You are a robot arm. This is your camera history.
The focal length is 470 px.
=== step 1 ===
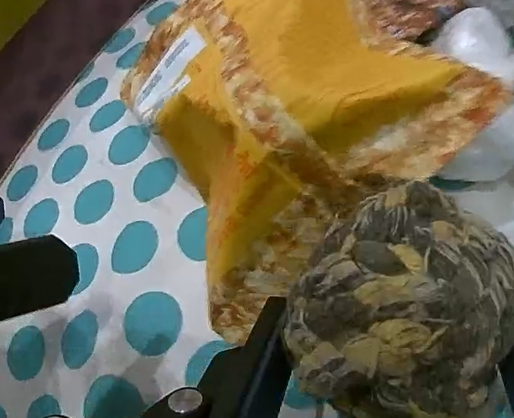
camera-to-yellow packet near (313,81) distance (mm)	127
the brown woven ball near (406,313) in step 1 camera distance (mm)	77
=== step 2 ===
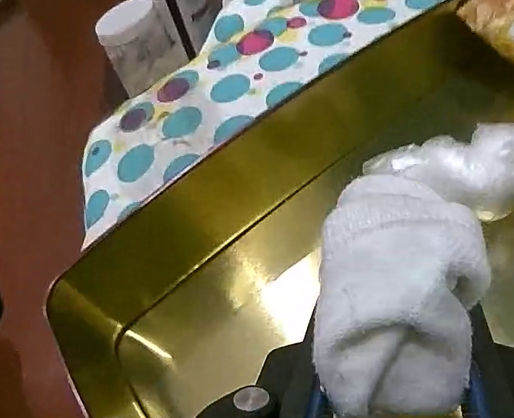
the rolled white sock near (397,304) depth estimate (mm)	79
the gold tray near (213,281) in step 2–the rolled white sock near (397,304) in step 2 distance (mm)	127
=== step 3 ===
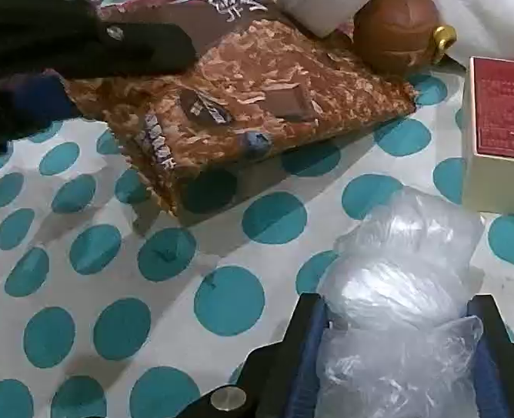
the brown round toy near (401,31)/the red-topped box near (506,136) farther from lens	brown round toy
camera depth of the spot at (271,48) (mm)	176
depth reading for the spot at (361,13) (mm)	204
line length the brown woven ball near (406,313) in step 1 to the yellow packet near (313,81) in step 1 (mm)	74
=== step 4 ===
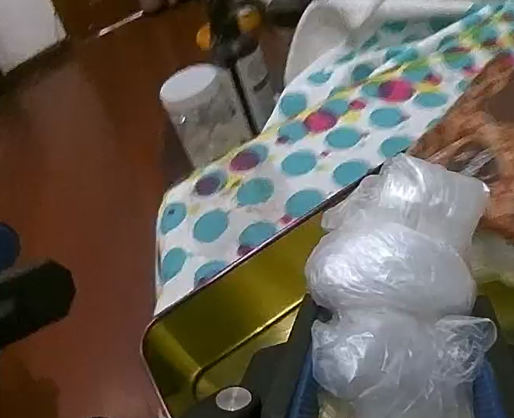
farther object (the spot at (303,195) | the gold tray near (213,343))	spot at (303,195)
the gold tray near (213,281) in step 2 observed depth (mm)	197
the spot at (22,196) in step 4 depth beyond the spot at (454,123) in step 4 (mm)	1552
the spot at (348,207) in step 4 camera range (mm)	120
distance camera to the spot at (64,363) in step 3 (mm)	155
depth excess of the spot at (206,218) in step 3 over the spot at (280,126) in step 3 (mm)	25
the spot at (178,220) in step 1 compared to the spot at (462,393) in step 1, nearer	spot at (462,393) in step 1
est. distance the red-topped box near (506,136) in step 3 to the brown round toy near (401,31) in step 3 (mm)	77
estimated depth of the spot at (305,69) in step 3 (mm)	177
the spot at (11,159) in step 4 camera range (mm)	1982
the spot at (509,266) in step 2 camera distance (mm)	165
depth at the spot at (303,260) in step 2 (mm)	192
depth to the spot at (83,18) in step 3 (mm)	114
